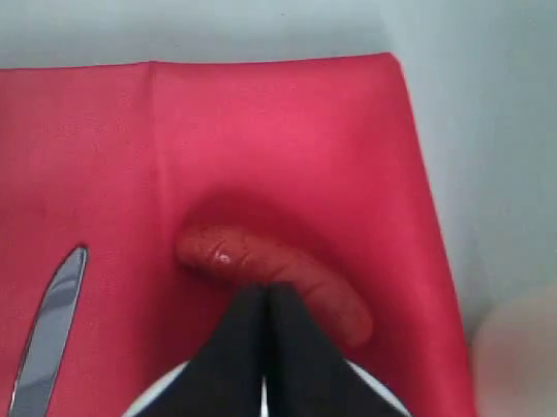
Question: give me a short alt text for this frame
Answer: Gripper above items on red cloth

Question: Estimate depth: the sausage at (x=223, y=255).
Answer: about 223 millimetres

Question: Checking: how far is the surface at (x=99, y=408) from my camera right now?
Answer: about 220 millimetres

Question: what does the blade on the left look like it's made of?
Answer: It looks like metal.

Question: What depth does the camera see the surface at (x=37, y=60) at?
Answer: about 270 millimetres

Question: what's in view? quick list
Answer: sausage, knife blade, red cloth, gripper, white rounded object

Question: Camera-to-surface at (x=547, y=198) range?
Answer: about 287 millimetres

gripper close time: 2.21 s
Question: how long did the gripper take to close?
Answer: It took 2.21 s to close.

